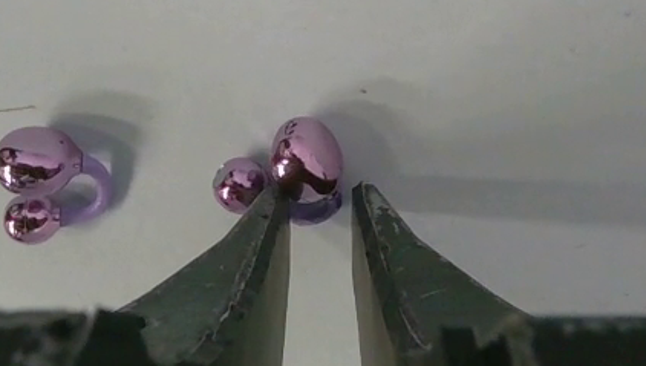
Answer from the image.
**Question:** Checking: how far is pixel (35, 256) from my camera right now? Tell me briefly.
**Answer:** From where the picture was taken, pixel (35, 256) is about 0.173 m away.

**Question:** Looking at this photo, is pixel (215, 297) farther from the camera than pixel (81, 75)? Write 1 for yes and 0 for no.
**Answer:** 0

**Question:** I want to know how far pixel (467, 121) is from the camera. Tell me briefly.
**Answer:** Along the camera's viewing axis, pixel (467, 121) is 0.144 m out.

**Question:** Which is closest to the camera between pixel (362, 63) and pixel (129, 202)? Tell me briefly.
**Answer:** Between pixel (362, 63) and pixel (129, 202), the one that comes first in depth is pixel (362, 63).

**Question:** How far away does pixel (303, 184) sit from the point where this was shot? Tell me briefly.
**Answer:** From the lens, pixel (303, 184) is about 0.142 m away.

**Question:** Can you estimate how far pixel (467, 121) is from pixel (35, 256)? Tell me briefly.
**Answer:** Going straight from pixel (35, 256) to pixel (467, 121) covers 0.115 m.

